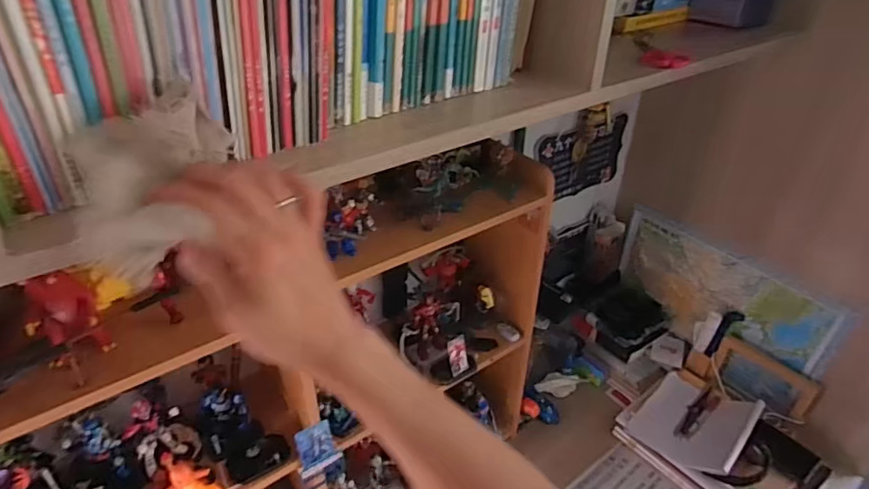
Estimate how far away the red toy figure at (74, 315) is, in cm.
45.9
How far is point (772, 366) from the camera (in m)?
0.979
